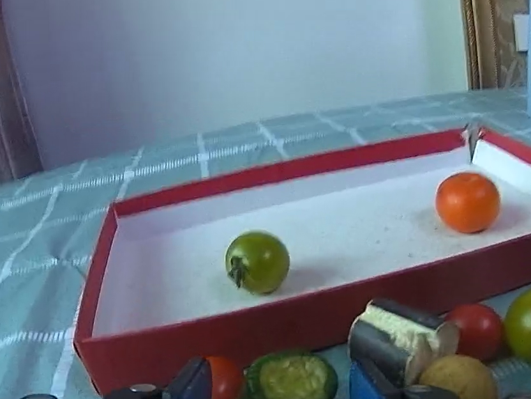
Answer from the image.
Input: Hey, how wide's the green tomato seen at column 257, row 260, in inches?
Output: Approximately 1.4 in.
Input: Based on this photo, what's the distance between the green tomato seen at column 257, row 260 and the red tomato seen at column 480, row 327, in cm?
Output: The distance is about 12.0 cm.
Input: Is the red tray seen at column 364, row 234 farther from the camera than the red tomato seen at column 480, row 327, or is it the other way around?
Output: The red tray is deeper.
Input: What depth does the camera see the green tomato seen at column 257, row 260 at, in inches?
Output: About 9.9 in.
